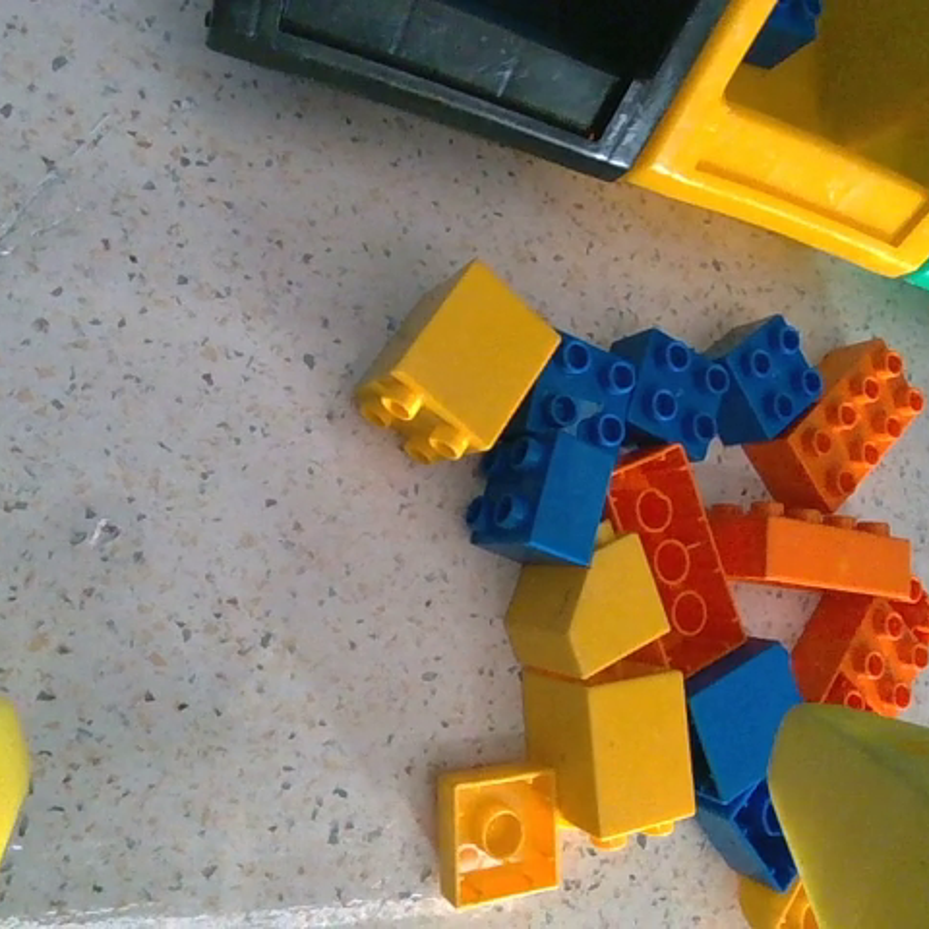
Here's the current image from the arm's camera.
### From the camera's view, which side of the blue brick at pixel (775, 386) should you push, left or right, to slide it toward the yellow lego at pixel (469, 353)? Return JSON.
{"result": "right"}

### Which direction, left or right, do you sweep the blue brick at pixel (775, 386) to get it farther from the gripper, as the camera sees it? Return JSON.
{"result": "right"}

### If you subtract the horizontal image position of the yellow lego at pixel (469, 353) from that of the yellow brick at pixel (610, 730), measured from the left edge, is the result positive? Return JSON.
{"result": "yes"}

